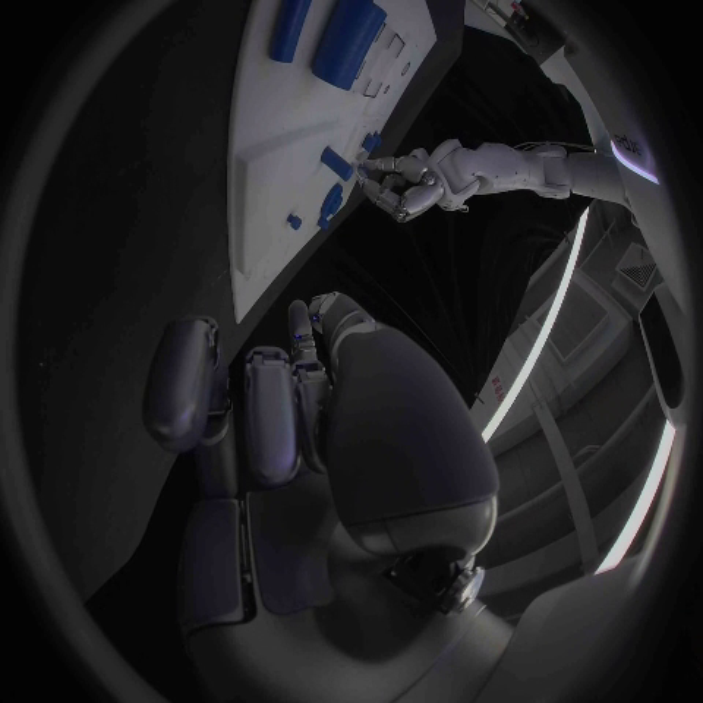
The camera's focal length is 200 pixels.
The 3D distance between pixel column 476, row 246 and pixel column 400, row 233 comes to 44cm.
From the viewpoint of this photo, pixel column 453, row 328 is 97cm away.
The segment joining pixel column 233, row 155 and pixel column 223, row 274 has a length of 10cm.
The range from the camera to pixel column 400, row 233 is 78cm.
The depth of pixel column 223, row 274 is 17cm.
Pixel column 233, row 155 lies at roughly 9cm from the camera.
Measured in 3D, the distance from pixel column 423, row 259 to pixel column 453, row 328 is 36cm.
